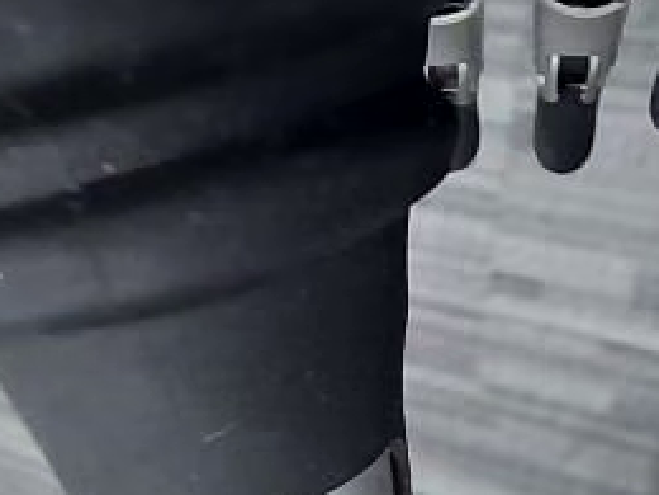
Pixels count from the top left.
The camera is separated from the surface at (444, 409) by 27.7 inches.
In the comparison between the surface at (221, 214) and the surface at (645, 275), the closer to the camera is the surface at (221, 214).
As far as I can tell, the surface at (328, 336) is 3.0 inches from the camera.
The distance from the camera to the surface at (340, 458) is 3.1 inches.
Of the surface at (627, 163) and the surface at (335, 468), the shallower in depth is the surface at (335, 468).
